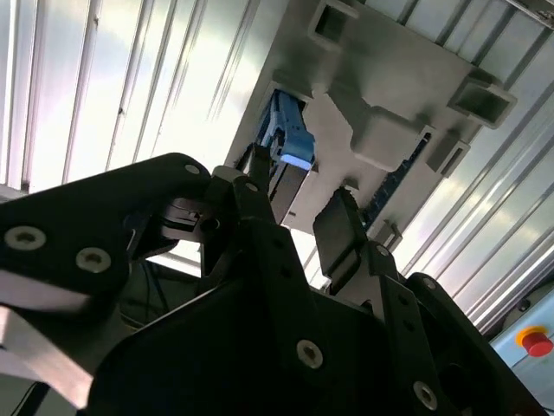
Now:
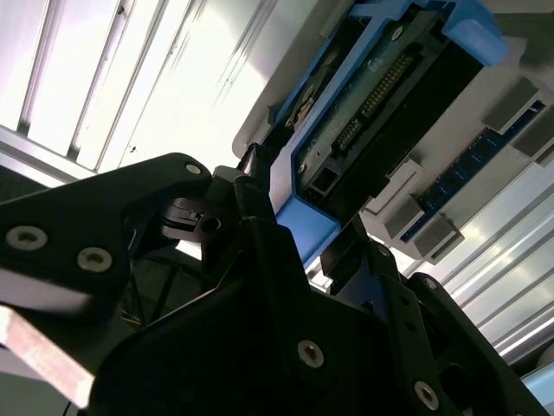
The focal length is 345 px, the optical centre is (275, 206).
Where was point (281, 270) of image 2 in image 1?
on the gripper
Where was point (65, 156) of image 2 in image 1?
hidden
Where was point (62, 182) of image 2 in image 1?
hidden
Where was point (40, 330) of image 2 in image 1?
on the gripper
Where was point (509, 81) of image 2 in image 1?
[409, 118]
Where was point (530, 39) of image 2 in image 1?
[353, 132]
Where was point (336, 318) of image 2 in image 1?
on the gripper
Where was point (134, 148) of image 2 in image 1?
hidden
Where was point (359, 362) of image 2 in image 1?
on the gripper
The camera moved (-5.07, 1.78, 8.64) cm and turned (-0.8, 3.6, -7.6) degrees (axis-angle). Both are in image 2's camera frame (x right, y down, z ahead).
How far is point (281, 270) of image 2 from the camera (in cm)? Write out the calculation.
Same point in image 1: it moves with the camera, so can't triangulate
Depth by eye ≈ 8.0 cm
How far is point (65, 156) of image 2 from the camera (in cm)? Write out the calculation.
Same point in image 1: hidden, so can't triangulate
Depth by eye ≈ 28.3 cm
